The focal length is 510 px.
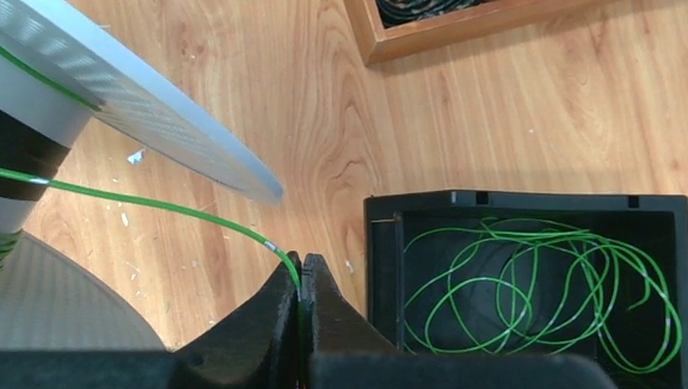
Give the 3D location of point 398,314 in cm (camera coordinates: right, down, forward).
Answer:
(3.2, 7.2, 30.7)

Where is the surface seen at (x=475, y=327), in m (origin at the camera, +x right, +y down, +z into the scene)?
(0.090, 0.091, 0.353)

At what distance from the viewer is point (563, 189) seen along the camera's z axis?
0.374 meters

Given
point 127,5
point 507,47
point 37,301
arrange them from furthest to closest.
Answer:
point 507,47 → point 127,5 → point 37,301

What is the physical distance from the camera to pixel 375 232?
320 mm

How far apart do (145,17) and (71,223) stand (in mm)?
148

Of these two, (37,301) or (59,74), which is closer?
(59,74)

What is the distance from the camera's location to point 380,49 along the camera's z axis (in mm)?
334

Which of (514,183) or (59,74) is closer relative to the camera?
(59,74)

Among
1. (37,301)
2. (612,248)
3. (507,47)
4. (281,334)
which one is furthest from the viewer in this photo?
(507,47)

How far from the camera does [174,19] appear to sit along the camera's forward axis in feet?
1.143

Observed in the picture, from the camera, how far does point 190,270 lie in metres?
0.336

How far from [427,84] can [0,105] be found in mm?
295

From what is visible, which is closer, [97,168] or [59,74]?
[59,74]

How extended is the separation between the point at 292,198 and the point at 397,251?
0.274 ft

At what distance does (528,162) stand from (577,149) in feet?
0.128

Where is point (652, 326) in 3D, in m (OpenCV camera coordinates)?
(0.184, 0.079, 0.310)

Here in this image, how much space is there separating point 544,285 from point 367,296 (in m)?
0.132

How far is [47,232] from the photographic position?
32.6 centimetres

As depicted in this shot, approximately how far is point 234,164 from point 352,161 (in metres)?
0.254

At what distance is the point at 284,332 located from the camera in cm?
8.9

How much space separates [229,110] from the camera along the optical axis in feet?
1.142

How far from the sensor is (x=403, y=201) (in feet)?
0.995
